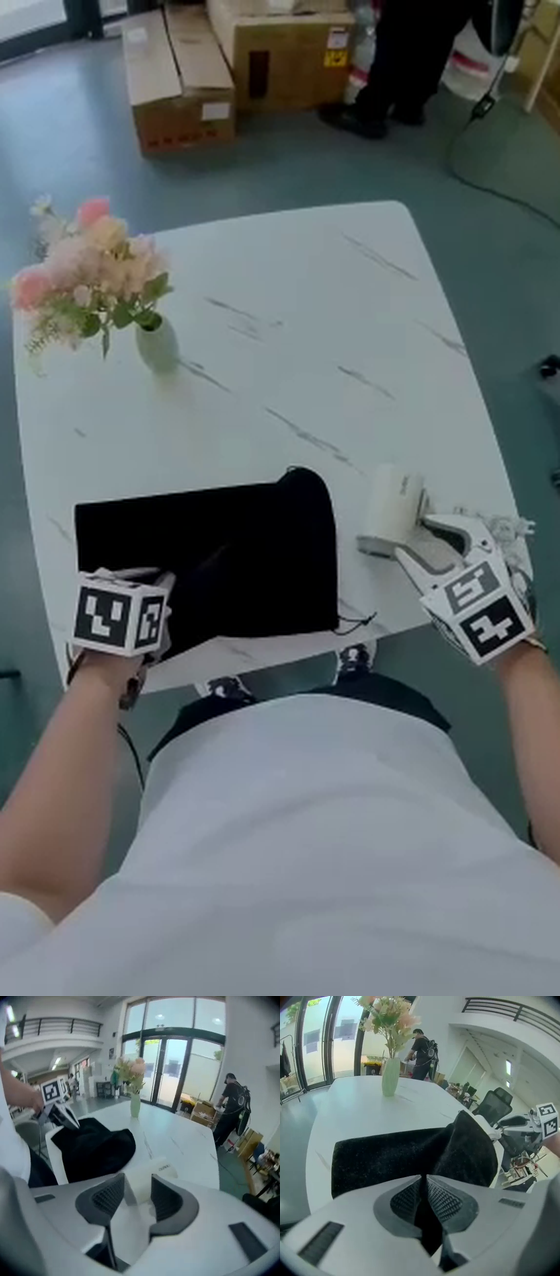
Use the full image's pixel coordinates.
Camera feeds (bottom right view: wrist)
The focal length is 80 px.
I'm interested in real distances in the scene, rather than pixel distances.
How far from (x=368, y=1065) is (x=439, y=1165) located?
2.51m

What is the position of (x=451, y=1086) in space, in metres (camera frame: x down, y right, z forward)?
(-2.255, 1.410, 3.262)

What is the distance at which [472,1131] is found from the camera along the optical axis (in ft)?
0.57

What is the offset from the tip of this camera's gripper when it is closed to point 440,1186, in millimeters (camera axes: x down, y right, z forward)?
(0, 7, -35)

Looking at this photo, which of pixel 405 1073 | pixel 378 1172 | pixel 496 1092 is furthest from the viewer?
pixel 405 1073

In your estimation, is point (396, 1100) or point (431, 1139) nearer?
point (431, 1139)

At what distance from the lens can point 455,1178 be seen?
0.12 m

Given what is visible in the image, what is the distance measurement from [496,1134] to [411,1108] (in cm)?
32.0

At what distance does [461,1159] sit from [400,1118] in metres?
0.18

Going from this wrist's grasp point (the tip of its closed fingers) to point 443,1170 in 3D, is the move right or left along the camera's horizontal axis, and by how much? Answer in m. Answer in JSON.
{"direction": "right", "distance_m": 0.028}

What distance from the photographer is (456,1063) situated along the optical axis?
2.56 meters

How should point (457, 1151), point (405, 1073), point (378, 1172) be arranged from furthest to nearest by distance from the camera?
point (405, 1073), point (457, 1151), point (378, 1172)

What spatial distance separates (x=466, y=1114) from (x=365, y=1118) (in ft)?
0.87

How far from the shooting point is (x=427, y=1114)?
0.925 feet

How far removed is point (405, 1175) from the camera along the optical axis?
129mm

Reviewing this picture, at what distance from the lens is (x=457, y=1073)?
3036 millimetres

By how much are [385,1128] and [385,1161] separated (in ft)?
0.27

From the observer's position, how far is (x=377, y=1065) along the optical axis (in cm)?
152.3

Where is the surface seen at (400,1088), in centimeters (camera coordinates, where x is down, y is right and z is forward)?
(-22.5, -9.3, 35.4)

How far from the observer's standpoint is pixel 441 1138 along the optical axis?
7.61 inches

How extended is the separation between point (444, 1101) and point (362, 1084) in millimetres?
403

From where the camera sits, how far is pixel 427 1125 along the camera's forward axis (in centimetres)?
24.0

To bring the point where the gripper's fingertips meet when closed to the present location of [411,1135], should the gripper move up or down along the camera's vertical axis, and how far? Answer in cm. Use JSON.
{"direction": "up", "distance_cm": 5.3}

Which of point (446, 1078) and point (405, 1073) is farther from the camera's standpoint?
point (446, 1078)

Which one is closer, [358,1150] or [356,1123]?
[358,1150]

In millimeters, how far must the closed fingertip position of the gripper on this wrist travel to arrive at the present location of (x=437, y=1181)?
25

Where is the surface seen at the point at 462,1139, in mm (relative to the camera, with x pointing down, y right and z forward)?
(7, 91, 164)
